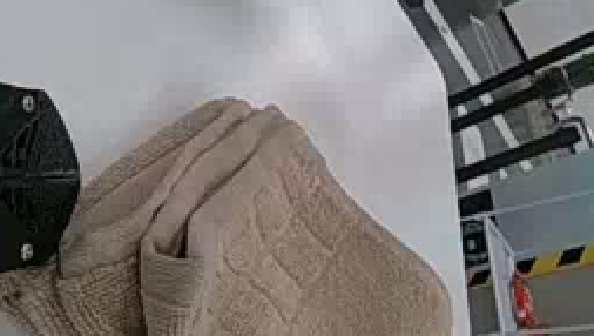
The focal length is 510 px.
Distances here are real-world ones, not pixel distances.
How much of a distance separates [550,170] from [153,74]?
2596 millimetres

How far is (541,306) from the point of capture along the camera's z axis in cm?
213.4

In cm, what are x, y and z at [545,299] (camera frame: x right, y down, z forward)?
(99.8, 53.3, 214.4)

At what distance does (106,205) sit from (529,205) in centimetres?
227.5

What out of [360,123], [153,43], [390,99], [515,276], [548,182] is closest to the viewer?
[153,43]

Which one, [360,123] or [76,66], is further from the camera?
[360,123]

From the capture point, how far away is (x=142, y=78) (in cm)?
28.0

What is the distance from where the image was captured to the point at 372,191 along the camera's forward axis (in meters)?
0.471

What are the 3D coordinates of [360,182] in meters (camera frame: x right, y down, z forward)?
(0.055, 0.013, 0.460)

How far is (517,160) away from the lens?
211.1 cm

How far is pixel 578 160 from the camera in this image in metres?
2.487

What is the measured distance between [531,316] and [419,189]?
1.623 m

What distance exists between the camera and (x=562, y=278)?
2.161m

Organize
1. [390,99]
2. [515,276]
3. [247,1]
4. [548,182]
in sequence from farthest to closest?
1. [548,182]
2. [515,276]
3. [390,99]
4. [247,1]

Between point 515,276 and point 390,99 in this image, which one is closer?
point 390,99

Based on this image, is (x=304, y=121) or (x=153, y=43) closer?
(x=153, y=43)

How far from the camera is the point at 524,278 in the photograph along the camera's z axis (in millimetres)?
2258

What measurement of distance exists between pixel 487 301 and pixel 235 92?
2.208 metres

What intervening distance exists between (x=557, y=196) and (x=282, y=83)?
210.0cm

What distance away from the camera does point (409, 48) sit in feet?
2.443

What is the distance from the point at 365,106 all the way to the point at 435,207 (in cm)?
14.5

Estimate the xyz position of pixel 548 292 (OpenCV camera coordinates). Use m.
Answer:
(1.012, 0.506, 2.155)

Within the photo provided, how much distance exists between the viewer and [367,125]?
52.0 cm
